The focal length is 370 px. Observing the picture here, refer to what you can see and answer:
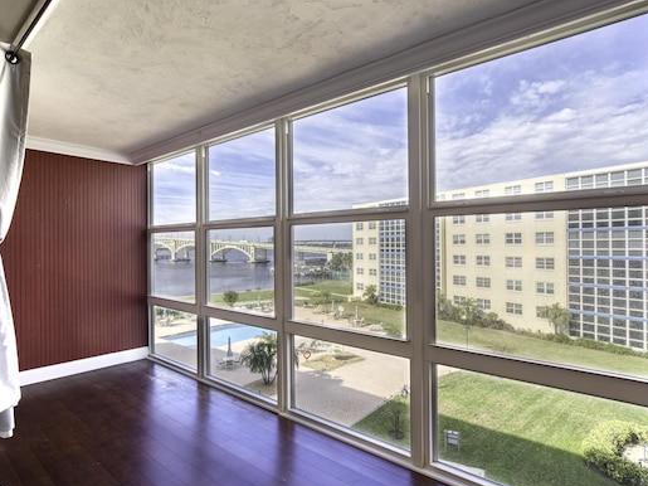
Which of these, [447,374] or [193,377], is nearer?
[447,374]

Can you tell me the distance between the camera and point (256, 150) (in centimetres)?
361

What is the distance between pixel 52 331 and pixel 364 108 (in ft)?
13.3

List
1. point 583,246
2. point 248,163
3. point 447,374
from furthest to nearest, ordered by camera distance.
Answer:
point 248,163 → point 447,374 → point 583,246

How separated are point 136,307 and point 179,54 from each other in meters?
3.51

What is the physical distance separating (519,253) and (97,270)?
443 cm

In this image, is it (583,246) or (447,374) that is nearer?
(583,246)

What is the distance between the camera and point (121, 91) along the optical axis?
282 cm

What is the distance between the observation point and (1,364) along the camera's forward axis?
2.20m

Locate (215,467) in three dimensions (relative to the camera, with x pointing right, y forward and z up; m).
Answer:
(-0.72, 2.40, -1.48)

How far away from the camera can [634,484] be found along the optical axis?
189cm

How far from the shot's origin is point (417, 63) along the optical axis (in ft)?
7.86

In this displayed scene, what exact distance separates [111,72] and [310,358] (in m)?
2.63

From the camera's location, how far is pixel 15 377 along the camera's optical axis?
2.28 meters

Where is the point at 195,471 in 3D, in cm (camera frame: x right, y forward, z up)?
(-84, 236, -148)

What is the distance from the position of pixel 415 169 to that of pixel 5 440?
11.8 ft

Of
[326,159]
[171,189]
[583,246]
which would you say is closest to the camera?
[583,246]

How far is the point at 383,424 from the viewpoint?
2707 millimetres

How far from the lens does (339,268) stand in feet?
9.76

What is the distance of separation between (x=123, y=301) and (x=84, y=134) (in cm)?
206

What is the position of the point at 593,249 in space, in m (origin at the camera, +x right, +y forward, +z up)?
(1.36, 1.99, -0.04)

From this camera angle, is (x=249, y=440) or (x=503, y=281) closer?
(x=503, y=281)

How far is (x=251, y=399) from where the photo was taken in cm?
347
